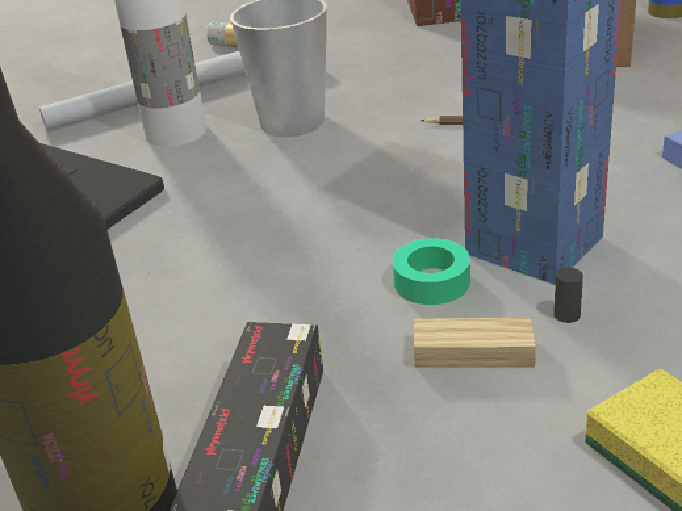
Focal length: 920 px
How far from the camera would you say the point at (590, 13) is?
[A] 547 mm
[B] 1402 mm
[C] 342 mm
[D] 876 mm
[A]
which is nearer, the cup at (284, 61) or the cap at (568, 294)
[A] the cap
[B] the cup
[A]
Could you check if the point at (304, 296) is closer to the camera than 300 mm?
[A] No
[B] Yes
[A]
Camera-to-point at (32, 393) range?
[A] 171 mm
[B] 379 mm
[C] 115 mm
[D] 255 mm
[B]
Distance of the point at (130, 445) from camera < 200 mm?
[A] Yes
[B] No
[B]
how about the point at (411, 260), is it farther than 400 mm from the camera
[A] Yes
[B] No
[A]
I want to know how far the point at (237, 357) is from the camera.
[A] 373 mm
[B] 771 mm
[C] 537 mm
[C]
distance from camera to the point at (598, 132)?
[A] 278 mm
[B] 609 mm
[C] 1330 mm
[B]
